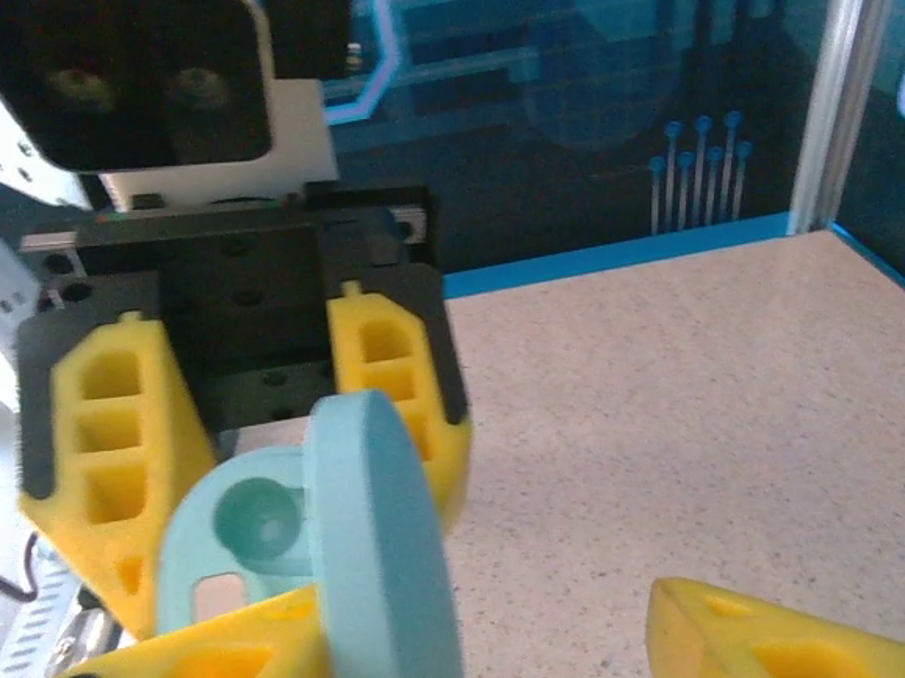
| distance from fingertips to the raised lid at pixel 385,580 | 3 centimetres. |
